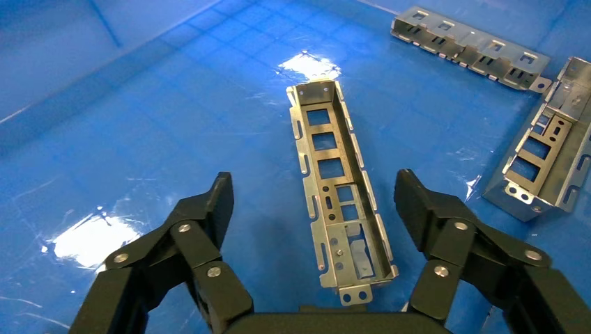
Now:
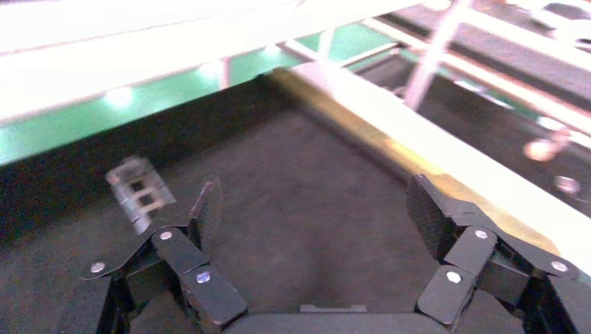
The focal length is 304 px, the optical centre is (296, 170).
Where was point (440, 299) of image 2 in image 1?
on the gripper
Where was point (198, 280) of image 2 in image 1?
on the gripper
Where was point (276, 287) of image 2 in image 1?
out of view
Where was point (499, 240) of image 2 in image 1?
on the gripper
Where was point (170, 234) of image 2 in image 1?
on the gripper
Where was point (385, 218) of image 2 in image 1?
out of view
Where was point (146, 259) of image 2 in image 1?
on the gripper
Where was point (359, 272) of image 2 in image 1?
out of view
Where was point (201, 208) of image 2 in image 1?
on the gripper
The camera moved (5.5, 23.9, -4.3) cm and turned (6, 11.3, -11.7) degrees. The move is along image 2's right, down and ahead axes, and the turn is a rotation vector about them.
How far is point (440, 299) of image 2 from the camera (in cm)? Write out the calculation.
In image 1: it moves with the camera, so can't triangulate
Depth by eye ≈ 7.5 cm
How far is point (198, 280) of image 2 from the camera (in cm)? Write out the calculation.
In image 1: it moves with the camera, so can't triangulate
Depth by eye ≈ 8.4 cm
